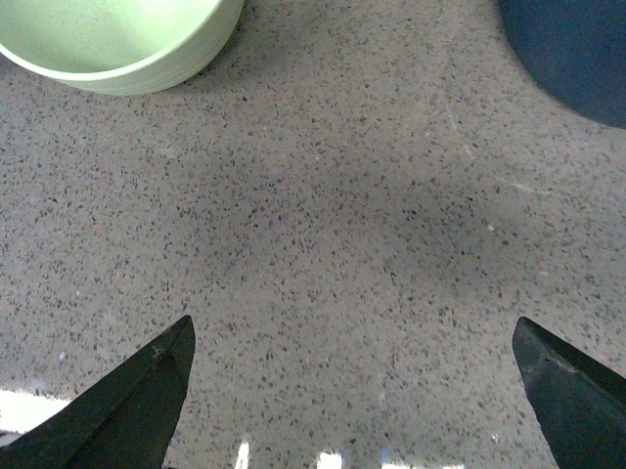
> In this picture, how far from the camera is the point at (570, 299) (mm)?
Around 192mm.
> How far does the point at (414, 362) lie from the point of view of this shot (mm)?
Around 196mm.
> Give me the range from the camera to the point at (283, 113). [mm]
Around 217mm.
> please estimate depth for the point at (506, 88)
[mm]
Around 207mm.
